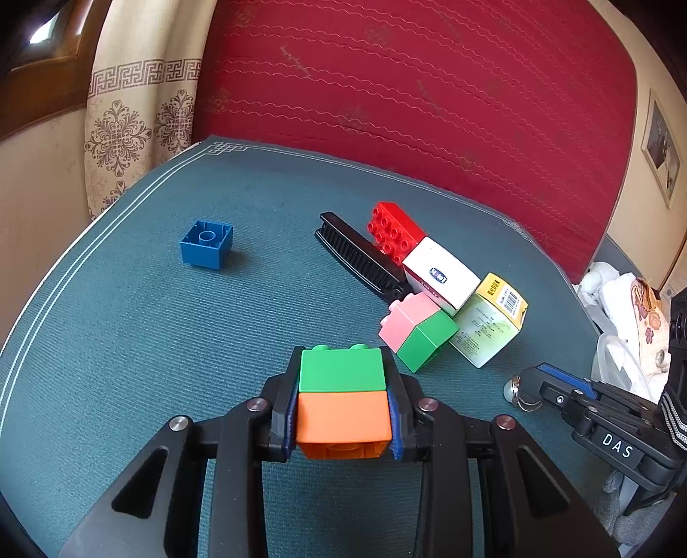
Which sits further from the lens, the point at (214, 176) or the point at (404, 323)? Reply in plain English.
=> the point at (214, 176)
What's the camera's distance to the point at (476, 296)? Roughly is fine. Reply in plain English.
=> Roughly 6 inches.
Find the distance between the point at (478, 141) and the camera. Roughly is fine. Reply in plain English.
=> The depth is 21 inches.
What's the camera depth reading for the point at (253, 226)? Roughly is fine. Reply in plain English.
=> The depth is 9 inches.
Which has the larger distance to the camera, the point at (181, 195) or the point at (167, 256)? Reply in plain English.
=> The point at (181, 195), I'd say.
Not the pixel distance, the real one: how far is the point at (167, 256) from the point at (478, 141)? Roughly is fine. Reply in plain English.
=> Approximately 28 inches.
